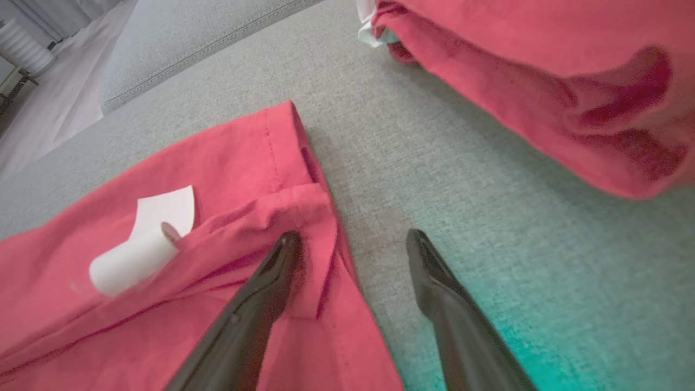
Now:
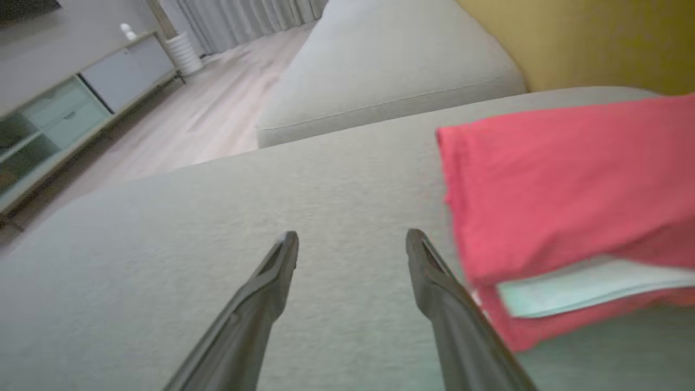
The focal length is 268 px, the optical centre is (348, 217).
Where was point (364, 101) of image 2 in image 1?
[224, 26]
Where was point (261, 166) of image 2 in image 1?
[76, 148]
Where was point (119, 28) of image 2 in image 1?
out of view
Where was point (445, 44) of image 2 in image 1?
out of view
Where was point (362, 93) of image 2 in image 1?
[219, 16]
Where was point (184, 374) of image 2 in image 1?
on the gripper
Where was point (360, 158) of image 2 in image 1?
[208, 90]
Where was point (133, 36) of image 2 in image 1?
out of view
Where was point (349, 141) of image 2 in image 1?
[195, 73]
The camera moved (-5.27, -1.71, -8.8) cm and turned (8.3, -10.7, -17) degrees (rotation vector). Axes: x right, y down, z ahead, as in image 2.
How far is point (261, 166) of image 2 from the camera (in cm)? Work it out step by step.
Match in image 1: (76, 148)
Lens distortion: too large to triangulate
Estimated depth ≈ 36.6 cm
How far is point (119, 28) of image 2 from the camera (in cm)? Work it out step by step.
Match in image 1: out of view, so can't triangulate
Estimated depth ≈ 228.6 cm
